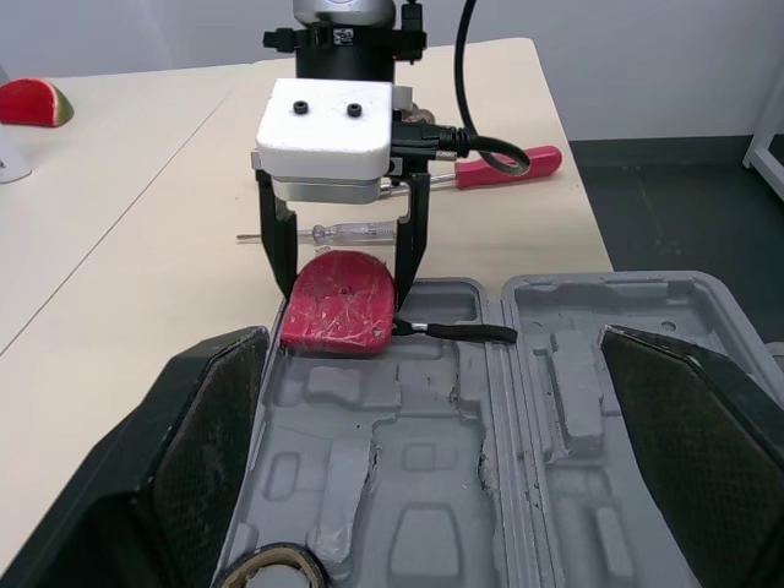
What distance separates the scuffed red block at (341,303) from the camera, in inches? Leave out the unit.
10.0
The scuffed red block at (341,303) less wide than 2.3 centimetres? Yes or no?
No
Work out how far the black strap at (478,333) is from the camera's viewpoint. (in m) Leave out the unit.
0.250
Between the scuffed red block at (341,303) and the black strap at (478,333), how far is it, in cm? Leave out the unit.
7.4
